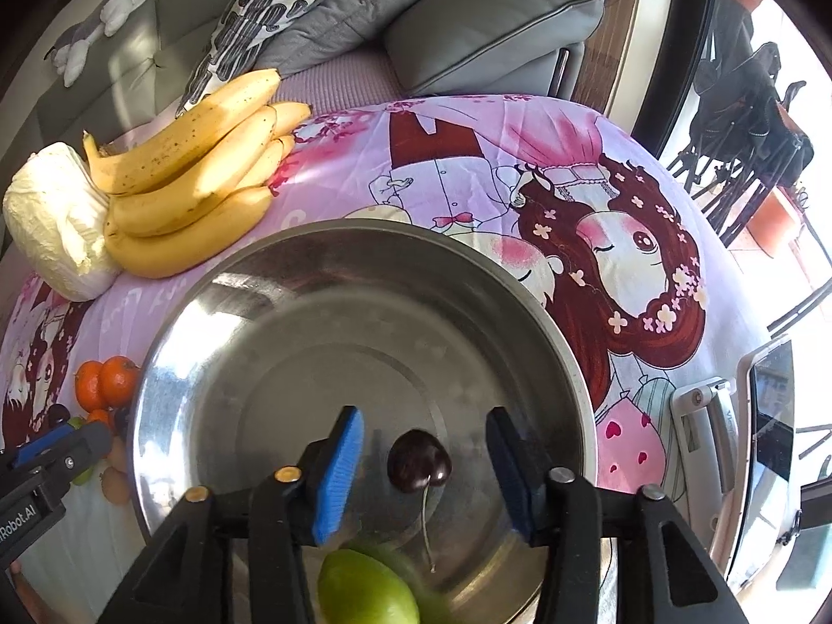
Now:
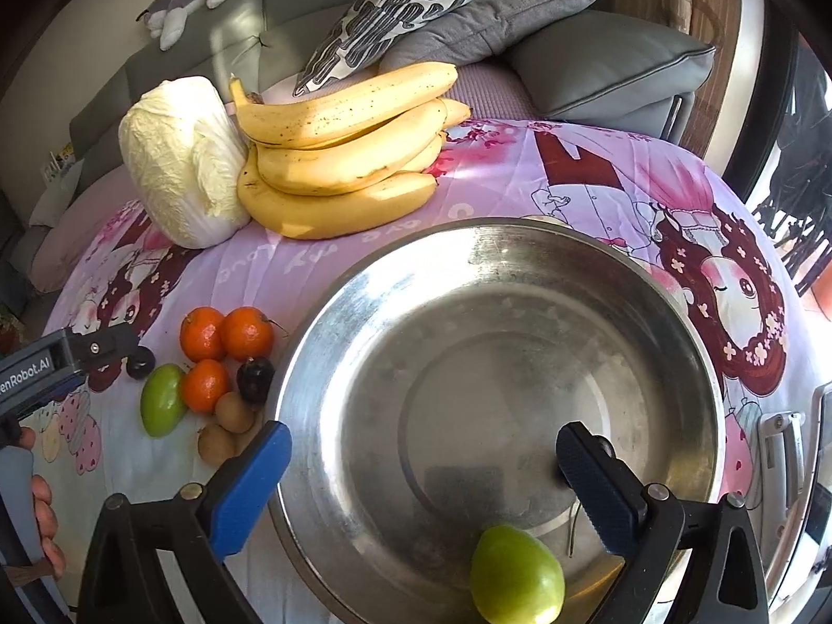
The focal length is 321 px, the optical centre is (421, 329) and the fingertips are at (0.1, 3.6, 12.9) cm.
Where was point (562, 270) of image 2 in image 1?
[378, 268]
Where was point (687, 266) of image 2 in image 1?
[556, 230]
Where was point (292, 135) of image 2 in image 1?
[133, 182]
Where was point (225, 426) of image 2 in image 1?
[115, 467]
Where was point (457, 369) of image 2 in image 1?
[279, 390]
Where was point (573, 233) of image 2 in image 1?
[385, 224]
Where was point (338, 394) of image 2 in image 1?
[184, 429]
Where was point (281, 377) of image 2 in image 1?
[133, 423]
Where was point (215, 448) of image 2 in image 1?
[114, 488]
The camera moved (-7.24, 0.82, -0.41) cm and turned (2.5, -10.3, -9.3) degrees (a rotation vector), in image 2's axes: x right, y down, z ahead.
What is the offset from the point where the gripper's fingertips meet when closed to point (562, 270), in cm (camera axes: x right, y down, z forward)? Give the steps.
In image 1: (378, 268)
Lens distortion: too large to triangulate
Depth by eye ~ 18.0 cm
Right of the camera ~ 8.6 cm
Down from the camera ~ -3.6 cm
From the fingertips = (right, down, depth) - fingertips = (8.6, -3.6, 18.0) - (0.1, 3.6, 12.9) = (8.5, -7.2, 5.1) cm
Between the fingers? no
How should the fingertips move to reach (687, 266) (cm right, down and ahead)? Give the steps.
In image 1: (556, 230)
Lens distortion: too large to triangulate
Depth by eye ~ 18.1 cm
Right of the camera ~ 20.6 cm
Down from the camera ~ -4.8 cm
From the fingertips = (right, down, depth) - fingertips = (20.6, -4.8, 18.1) - (0.1, 3.6, 12.9) = (20.5, -8.4, 5.2) cm
Between the fingers? no
